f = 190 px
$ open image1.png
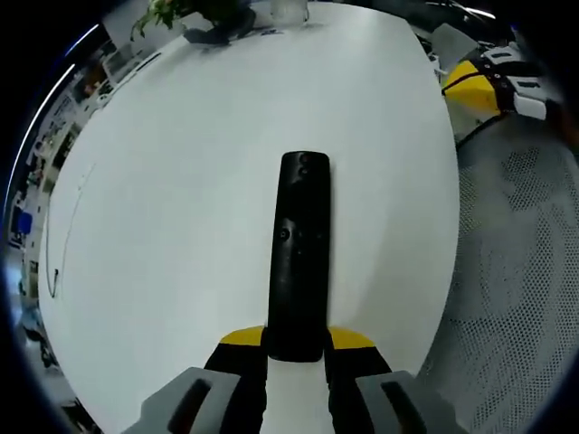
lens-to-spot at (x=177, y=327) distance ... 0.126 metres.
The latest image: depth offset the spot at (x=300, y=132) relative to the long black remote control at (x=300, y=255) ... 0.047 metres.
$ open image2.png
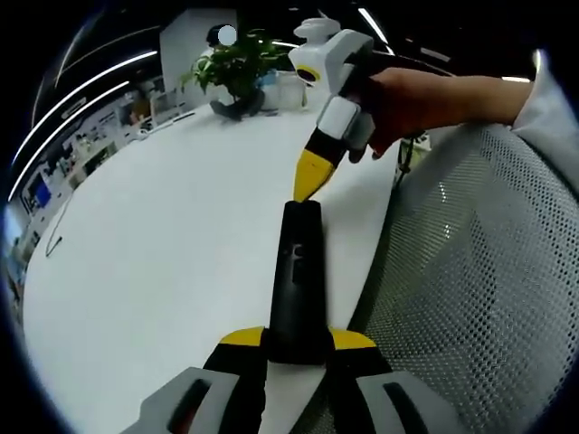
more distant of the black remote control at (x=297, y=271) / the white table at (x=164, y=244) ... The white table.
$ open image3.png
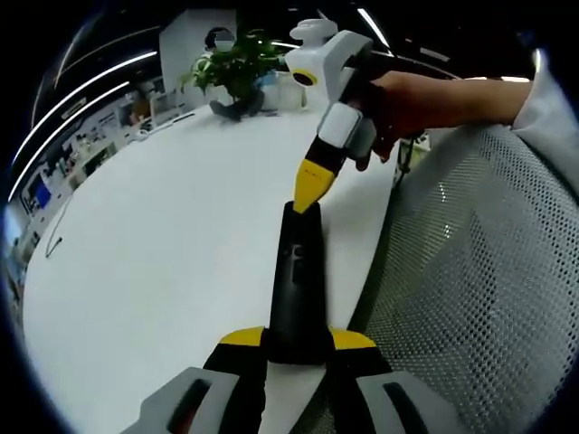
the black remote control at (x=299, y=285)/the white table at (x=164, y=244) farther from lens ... The white table.
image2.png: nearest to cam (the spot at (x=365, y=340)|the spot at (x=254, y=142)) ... The spot at (x=365, y=340).
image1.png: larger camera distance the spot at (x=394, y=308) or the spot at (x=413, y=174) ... The spot at (x=413, y=174).
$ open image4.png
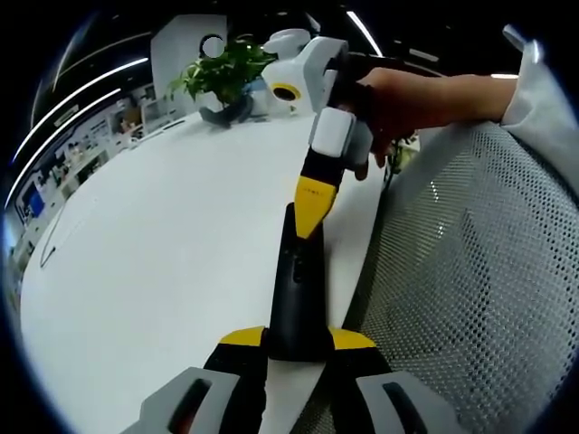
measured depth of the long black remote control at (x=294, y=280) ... 0.131 metres.
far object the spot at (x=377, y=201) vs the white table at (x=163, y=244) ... The spot at (x=377, y=201).
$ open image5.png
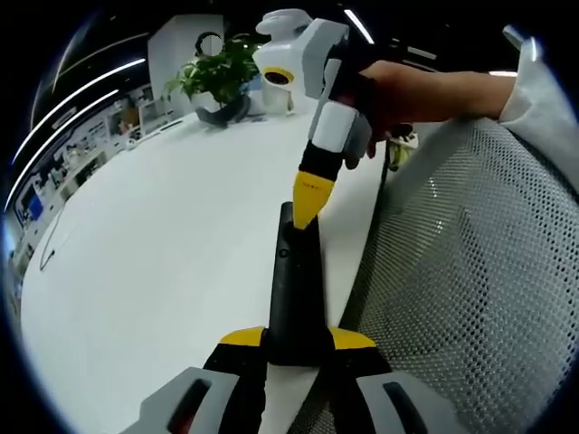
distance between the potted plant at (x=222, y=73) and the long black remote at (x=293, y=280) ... 0.643 metres.
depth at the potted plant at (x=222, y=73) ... 0.414 metres.
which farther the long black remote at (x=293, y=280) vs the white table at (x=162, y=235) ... The white table.
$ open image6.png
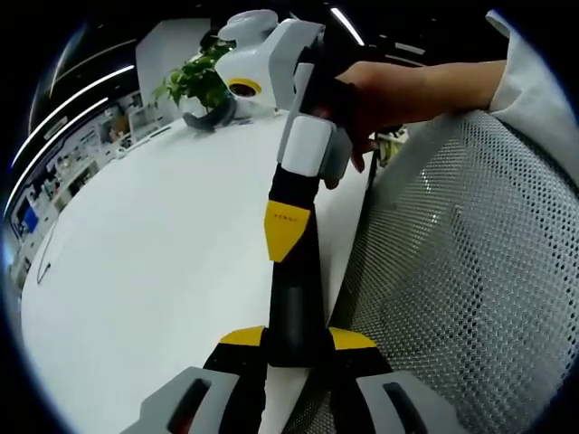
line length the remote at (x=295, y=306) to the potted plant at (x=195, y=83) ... 0.669 metres.
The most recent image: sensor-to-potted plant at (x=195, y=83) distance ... 0.405 metres.
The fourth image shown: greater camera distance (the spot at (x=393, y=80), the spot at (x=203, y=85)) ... The spot at (x=203, y=85).
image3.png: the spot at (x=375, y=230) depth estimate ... 0.182 metres.
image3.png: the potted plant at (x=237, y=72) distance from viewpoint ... 0.427 metres.
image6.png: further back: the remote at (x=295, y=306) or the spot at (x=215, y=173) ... The spot at (x=215, y=173).
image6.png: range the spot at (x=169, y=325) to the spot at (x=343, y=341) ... 0.142 metres.
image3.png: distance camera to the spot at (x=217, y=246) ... 0.177 metres.
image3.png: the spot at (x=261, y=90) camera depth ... 0.485 metres.
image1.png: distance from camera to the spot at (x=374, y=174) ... 0.150 metres.
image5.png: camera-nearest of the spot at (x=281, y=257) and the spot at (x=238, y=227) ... The spot at (x=281, y=257).
